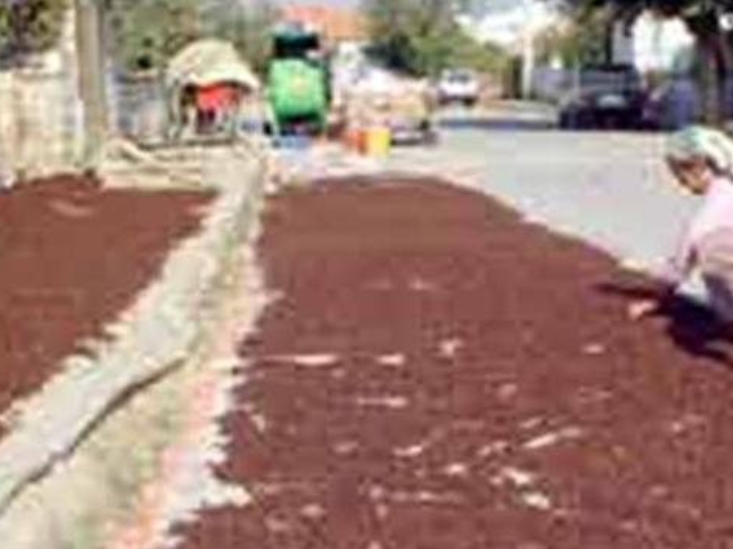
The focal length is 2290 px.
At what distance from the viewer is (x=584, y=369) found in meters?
9.72

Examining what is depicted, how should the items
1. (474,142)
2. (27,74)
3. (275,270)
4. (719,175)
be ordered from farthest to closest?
(474,142) → (27,74) → (275,270) → (719,175)

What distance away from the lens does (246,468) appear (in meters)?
7.86

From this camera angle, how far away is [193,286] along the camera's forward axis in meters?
13.1

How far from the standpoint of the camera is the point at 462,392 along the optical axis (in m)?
9.20

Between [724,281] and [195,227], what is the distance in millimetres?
8501

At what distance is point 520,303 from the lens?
12.3m

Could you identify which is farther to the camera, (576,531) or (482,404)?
(482,404)

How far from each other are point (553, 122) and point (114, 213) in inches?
1565

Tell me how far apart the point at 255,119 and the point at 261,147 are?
9724mm

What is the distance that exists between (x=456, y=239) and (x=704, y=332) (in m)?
6.73

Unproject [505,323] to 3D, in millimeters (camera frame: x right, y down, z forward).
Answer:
(695, 243, 11430)

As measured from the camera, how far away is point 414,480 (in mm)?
7446

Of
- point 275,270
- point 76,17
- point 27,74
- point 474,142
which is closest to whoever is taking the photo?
point 275,270

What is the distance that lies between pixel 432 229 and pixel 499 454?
10977mm

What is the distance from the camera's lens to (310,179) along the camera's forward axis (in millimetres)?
29281

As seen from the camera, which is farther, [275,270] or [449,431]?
[275,270]

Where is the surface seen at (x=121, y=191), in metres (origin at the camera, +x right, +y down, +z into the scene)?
(-2.55, -0.86, 23.91)

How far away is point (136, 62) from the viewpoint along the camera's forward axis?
47.3 meters

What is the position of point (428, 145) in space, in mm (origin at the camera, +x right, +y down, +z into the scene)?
(1116, -2325, 41390)

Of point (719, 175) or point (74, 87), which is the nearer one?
point (719, 175)

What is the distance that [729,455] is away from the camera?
25.2ft

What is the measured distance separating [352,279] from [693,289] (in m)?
2.72
